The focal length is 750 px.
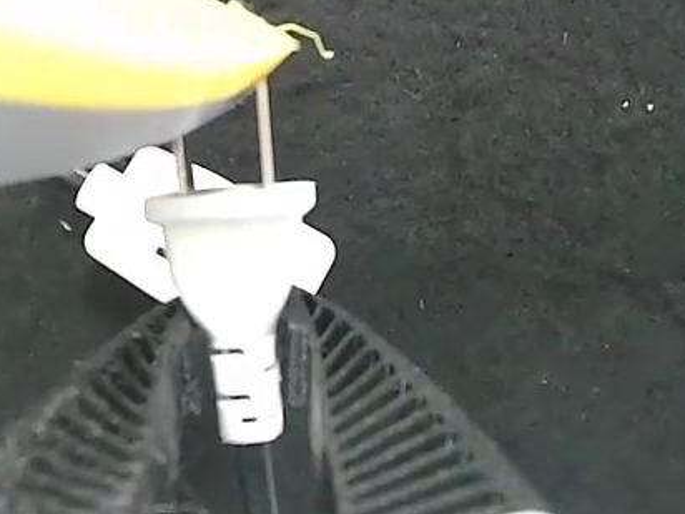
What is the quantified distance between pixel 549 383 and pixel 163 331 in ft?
0.366

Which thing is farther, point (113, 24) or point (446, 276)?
point (446, 276)

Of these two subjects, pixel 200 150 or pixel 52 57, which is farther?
pixel 200 150

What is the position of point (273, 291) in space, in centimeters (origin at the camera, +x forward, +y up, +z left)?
(11.3, -0.5, 1.0)

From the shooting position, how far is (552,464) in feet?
0.614

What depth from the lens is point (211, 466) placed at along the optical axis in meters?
0.173

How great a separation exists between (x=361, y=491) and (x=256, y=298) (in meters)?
0.036

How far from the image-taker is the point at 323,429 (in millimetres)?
98

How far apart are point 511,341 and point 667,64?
0.088 metres

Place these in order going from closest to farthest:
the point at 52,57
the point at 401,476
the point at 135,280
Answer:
the point at 52,57, the point at 401,476, the point at 135,280

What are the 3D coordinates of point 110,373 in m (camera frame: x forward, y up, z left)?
(0.101, -0.016, 0.031)

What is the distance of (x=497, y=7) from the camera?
0.658ft

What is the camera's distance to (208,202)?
0.107m

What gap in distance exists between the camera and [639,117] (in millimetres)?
204

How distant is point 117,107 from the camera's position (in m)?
0.075

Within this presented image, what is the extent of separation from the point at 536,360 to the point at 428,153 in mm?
57

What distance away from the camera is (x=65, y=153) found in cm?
7.4

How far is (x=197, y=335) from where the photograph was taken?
114 millimetres

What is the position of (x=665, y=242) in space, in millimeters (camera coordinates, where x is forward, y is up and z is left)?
(200, 4, -83)

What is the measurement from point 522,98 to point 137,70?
14.2cm

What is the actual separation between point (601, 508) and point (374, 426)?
114mm

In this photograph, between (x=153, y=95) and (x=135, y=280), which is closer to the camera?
(x=153, y=95)

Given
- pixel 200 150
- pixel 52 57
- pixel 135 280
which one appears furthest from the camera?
pixel 200 150
